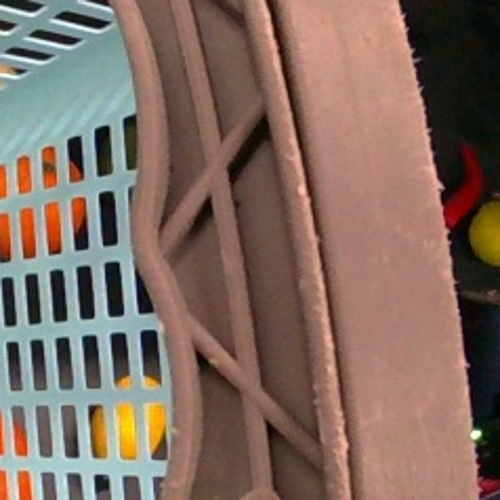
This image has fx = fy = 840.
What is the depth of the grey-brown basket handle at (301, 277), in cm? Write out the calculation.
Physical size ≈ 2.6 cm
Opposite edges: (149, 299), (449, 257)
Size in pixels = √((449 - 149)² + (299 - 257)²) = 303 px
Depth = focal length · physical size / size in pixels = 840 · 2.6 / 303 = 7.2 cm
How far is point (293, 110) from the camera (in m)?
0.07
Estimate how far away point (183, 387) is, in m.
0.07
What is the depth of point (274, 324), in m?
0.07
